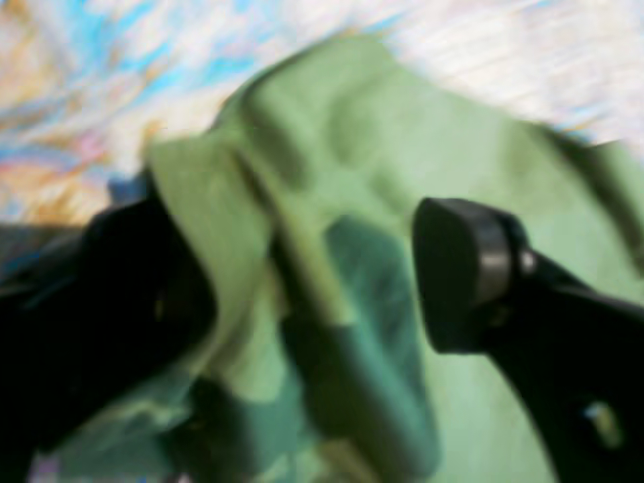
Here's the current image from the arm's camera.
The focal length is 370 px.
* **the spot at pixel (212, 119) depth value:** 14.7 centimetres
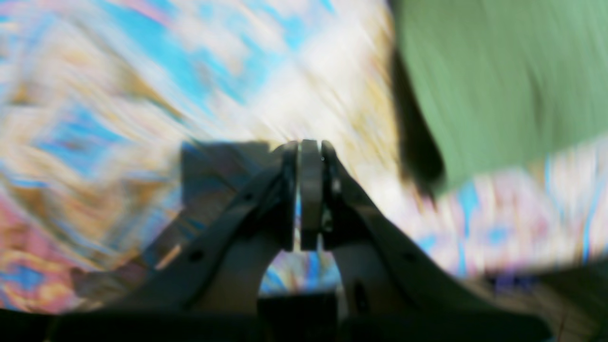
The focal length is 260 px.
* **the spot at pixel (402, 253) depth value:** 6.4 centimetres
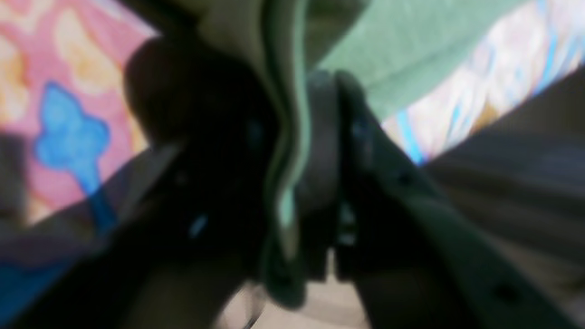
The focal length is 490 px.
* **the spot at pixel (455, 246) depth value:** 7.2 centimetres
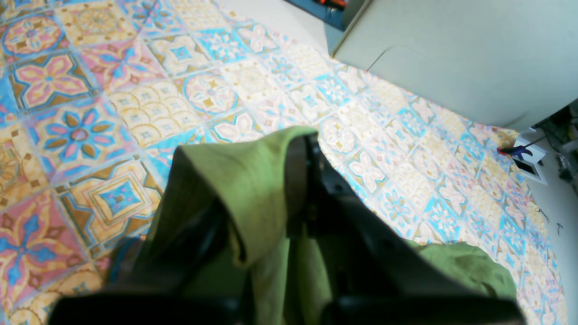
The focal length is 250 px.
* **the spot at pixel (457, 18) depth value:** 52.9 centimetres
